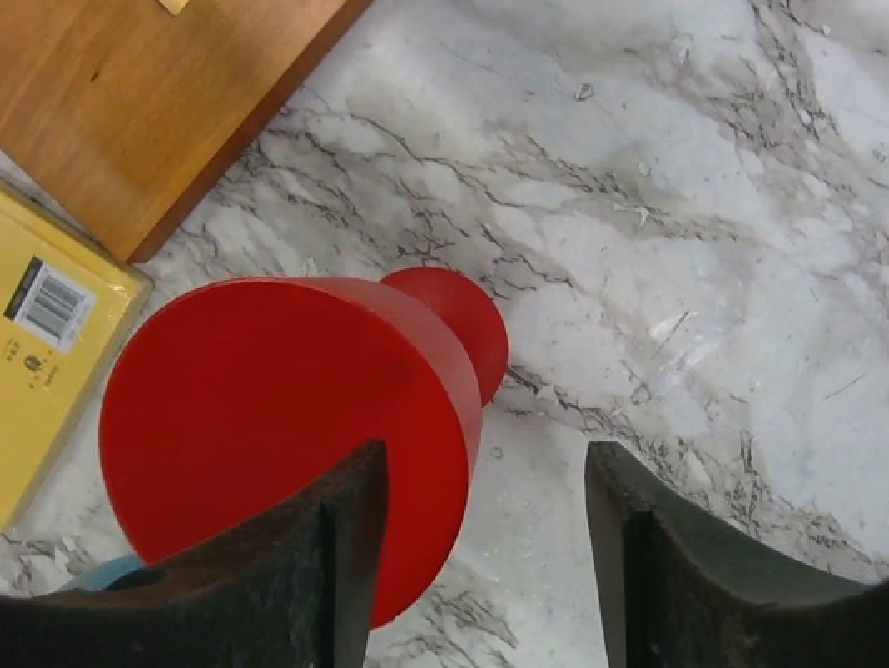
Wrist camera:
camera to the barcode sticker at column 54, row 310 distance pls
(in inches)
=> about 11.6 in
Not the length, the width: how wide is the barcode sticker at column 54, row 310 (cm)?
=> about 3.1 cm
